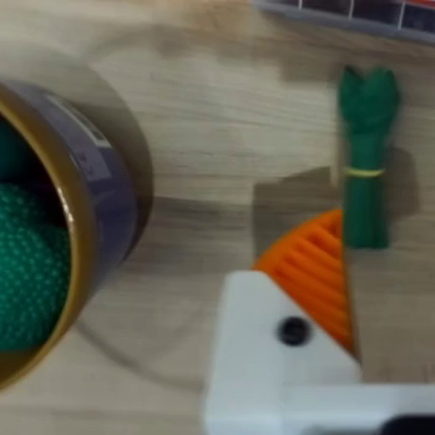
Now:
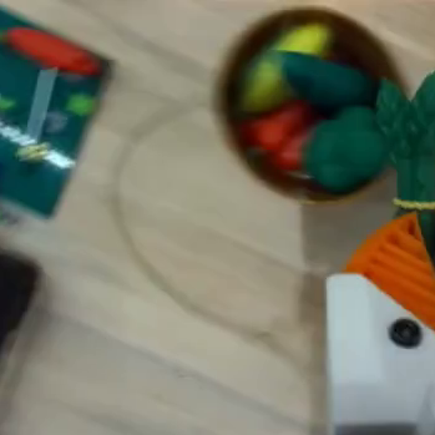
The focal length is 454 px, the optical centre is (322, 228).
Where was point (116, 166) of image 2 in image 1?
out of view
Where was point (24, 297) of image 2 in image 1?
out of view
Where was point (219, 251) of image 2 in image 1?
out of view
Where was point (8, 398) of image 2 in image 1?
out of view
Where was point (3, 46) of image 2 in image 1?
out of view
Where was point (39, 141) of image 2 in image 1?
out of view
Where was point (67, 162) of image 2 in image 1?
out of view
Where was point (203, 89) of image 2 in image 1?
out of view
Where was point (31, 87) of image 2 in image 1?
out of view
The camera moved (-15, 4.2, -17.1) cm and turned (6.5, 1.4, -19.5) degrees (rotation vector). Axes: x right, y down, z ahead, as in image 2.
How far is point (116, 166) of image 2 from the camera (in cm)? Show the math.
Match in image 1: out of view, so can't triangulate
Estimated depth ≈ 40.6 cm
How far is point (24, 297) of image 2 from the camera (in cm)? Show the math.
Match in image 1: out of view, so can't triangulate
Estimated depth ≈ 39.9 cm
